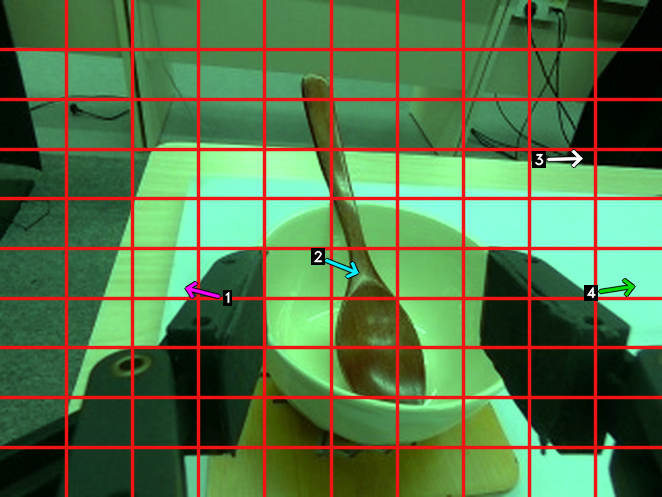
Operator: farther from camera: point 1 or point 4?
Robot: Point 4 is more distant.
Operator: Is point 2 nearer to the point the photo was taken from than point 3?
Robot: Yes.
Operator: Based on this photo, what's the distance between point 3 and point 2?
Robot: It's about 163.5 centimeters.
